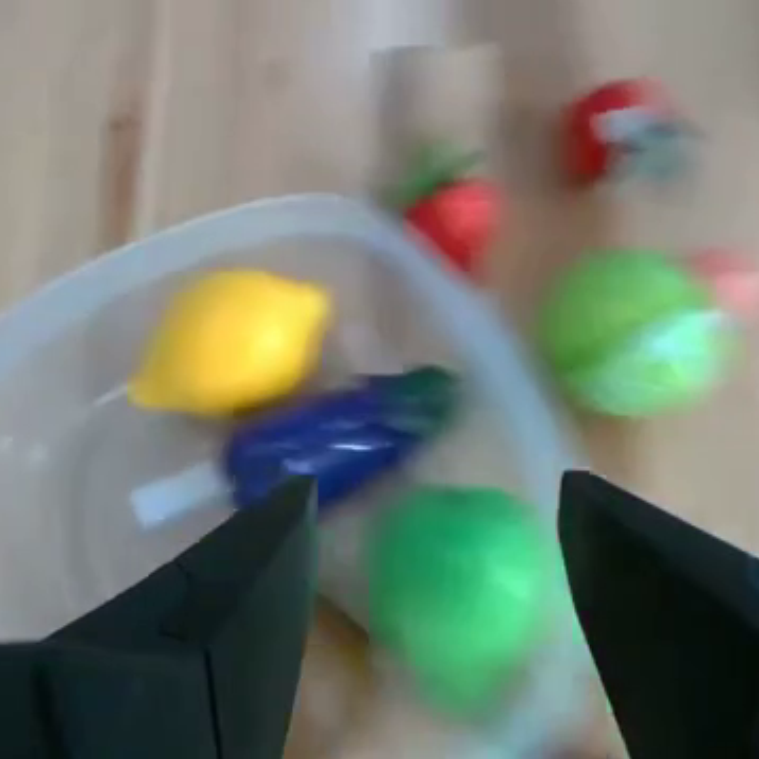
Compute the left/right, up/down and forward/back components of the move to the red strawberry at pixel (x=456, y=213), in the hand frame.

right: 1.2 cm / up: 3.1 cm / forward: 12.0 cm

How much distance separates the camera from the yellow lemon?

18.8 cm

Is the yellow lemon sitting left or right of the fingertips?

left

